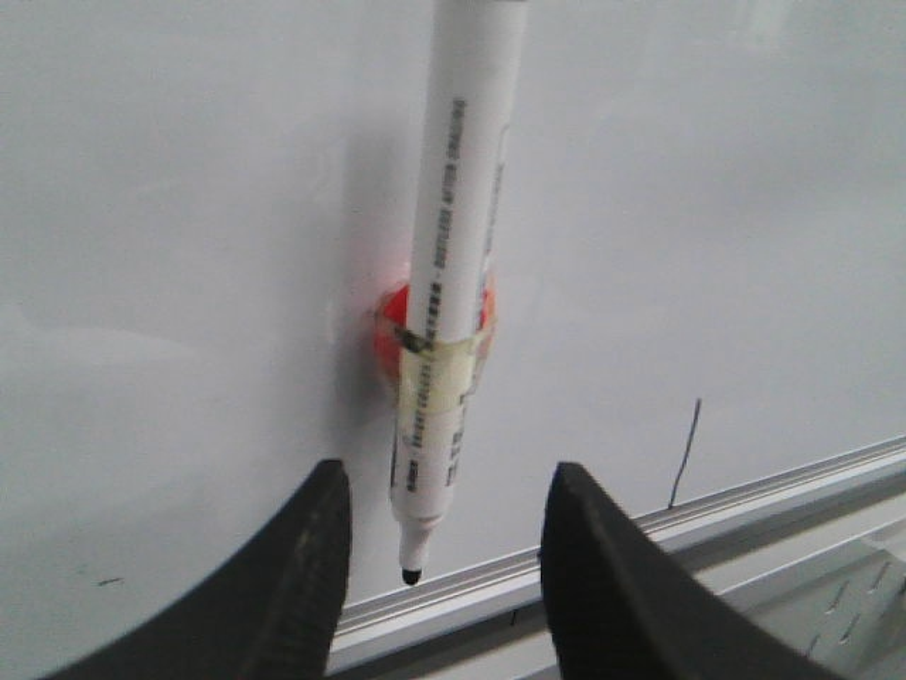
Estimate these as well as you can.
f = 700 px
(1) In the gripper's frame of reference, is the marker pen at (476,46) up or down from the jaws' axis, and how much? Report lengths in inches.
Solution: 2.8 in up
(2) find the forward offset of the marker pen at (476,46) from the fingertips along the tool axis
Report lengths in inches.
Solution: 0.9 in
